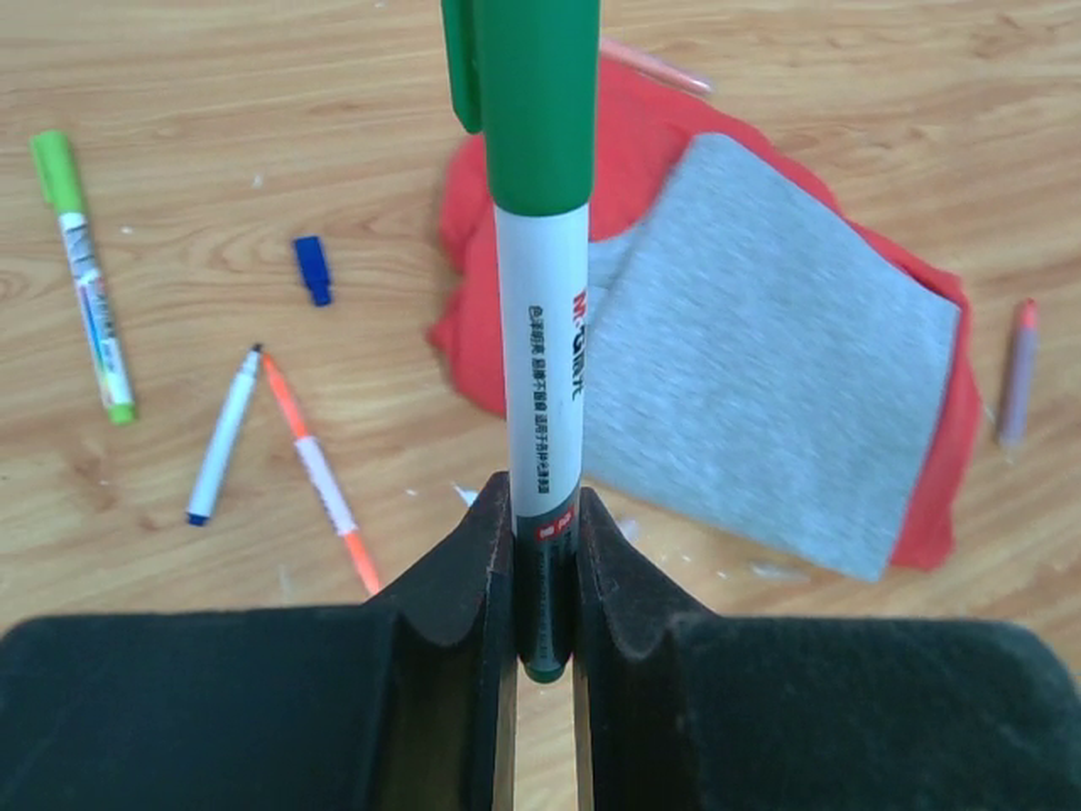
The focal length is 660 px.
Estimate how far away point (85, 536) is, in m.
0.284
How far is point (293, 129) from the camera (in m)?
0.338
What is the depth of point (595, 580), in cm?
9.0
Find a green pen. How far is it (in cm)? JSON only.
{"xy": [543, 320], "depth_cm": 8.5}
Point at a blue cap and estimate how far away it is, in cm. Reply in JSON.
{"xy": [311, 269], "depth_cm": 31.8}
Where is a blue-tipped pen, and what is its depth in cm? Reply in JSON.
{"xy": [223, 436], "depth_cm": 29.8}
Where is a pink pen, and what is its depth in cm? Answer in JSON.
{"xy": [659, 66], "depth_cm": 38.9}
